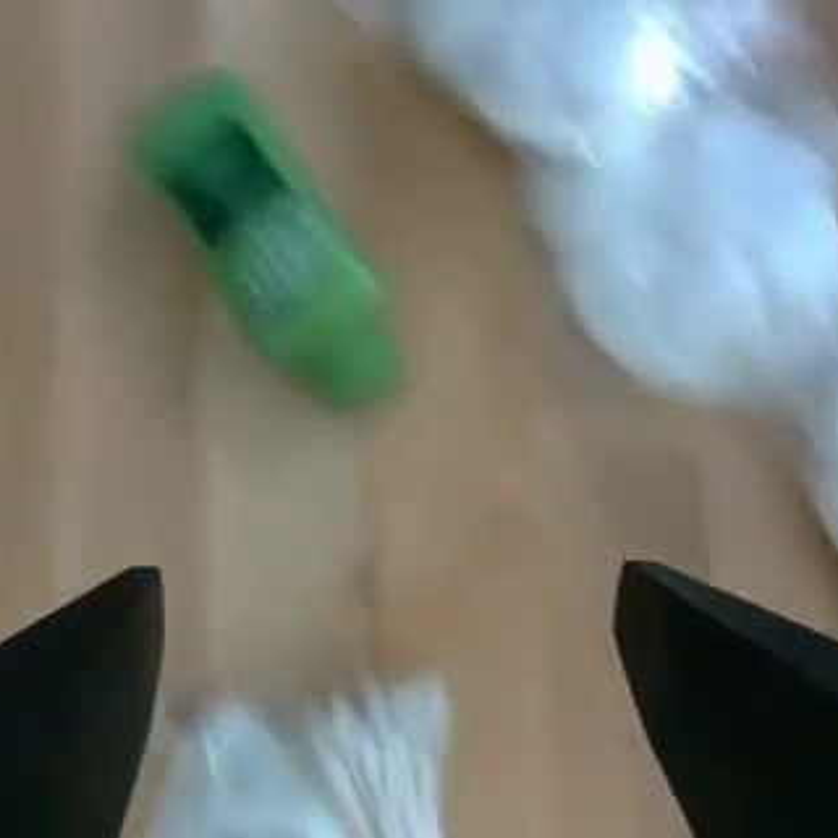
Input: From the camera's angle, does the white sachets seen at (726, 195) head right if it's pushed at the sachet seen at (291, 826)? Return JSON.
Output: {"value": "no"}
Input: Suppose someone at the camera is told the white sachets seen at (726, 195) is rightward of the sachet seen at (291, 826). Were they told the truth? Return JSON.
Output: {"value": "yes"}
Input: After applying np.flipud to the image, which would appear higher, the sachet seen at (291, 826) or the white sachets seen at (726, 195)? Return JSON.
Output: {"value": "the sachet"}
